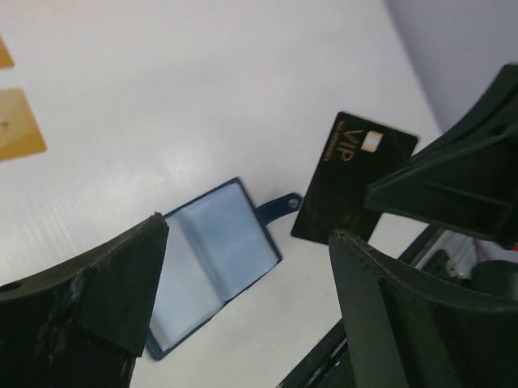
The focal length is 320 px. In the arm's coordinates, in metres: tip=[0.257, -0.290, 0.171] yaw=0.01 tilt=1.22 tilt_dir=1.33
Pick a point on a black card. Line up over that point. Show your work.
Black card: pixel (364, 149)
Where the gripper would land: (155, 258)
Offset right in the image ≈ 0.065 m
Offset up in the image ≈ 0.052 m
Image right, in the arm's axes = (cos(yaw), sin(yaw)) = (cos(0.01), sin(0.01)) = (1.000, 0.010)
Image up, in the arm's axes = (-sin(yaw), cos(yaw)) = (-0.010, 1.000)
Move = offset right · image right + offset up · image up = 0.065 · (1.000, 0.010) + 0.052 · (-0.010, 1.000) = (0.064, 0.053) m
Goal = tip + move = (0.257, -0.290) + (0.064, 0.053) = (0.321, -0.237) m
Length of the move = √(0.064² + 0.053²) = 0.083 m
Lined up to begin with (within 0.02 m)? 0.083 ≥ 0.02, so no
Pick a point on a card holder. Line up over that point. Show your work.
Card holder: pixel (220, 250)
Where the gripper would land: (155, 258)
Offset right in the image ≈ 0.056 m
Offset up in the image ≈ 0.008 m
Image right, in the arm's axes = (cos(yaw), sin(yaw)) = (cos(0.01), sin(0.01)) = (1.000, 0.010)
Image up, in the arm's axes = (-sin(yaw), cos(yaw)) = (-0.010, 1.000)
Move = offset right · image right + offset up · image up = 0.056 · (1.000, 0.010) + 0.008 · (-0.010, 1.000) = (0.056, 0.009) m
Goal = tip + move = (0.257, -0.290) + (0.056, 0.009) = (0.313, -0.281) m
Length of the move = √(0.056² + 0.009²) = 0.057 m
Lined up to begin with (within 0.02 m)? 0.057 ≥ 0.02, so no
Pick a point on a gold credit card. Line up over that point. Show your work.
Gold credit card: pixel (20, 135)
Where the gripper would land: (155, 258)
Offset right in the image ≈ -0.108 m
Offset up in the image ≈ 0.086 m
Image right, in the arm's axes = (cos(yaw), sin(yaw)) = (cos(0.01), sin(0.01)) = (1.000, 0.010)
Image up, in the arm's axes = (-sin(yaw), cos(yaw)) = (-0.010, 1.000)
Move = offset right · image right + offset up · image up = -0.108 · (1.000, 0.010) + 0.086 · (-0.010, 1.000) = (-0.109, 0.085) m
Goal = tip + move = (0.257, -0.290) + (-0.109, 0.085) = (0.148, -0.205) m
Length of the move = √((-0.109)² + 0.085²) = 0.138 m
Lined up to begin with (within 0.02 m)? 0.138 ≥ 0.02, so no
